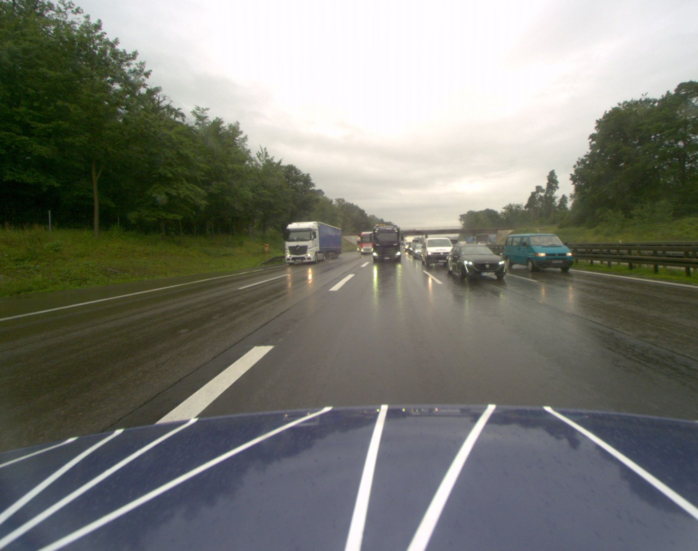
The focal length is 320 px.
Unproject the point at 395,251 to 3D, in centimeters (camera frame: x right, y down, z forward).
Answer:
(425, -214, 2742)

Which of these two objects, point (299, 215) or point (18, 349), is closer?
point (18, 349)

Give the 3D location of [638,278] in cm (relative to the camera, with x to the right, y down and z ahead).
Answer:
(1189, 14, 1176)

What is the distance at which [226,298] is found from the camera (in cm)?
1141

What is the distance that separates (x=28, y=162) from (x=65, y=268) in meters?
11.7

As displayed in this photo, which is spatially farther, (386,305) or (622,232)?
(622,232)

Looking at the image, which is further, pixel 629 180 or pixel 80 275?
pixel 629 180

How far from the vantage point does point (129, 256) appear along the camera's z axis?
20.9 metres

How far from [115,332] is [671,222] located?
58.5 metres

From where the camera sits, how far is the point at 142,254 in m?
21.6

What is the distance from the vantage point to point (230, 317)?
822 centimetres

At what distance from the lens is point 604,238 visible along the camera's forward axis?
49225 millimetres

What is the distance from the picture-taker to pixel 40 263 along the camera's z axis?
16.6 metres

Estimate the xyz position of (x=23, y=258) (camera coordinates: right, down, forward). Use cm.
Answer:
(-1475, -89, 1647)

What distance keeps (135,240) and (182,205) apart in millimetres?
5297

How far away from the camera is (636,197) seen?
51.9 m

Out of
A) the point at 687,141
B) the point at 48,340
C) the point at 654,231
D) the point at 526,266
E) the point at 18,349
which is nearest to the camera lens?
the point at 18,349

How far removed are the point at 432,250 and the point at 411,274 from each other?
16.1 feet

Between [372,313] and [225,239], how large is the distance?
1334 inches

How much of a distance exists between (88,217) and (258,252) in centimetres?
1470

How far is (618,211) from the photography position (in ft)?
153

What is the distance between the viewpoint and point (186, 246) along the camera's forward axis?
28.3 metres

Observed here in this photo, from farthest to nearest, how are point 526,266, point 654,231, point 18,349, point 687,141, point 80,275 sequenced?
point 687,141 > point 654,231 > point 80,275 > point 526,266 > point 18,349
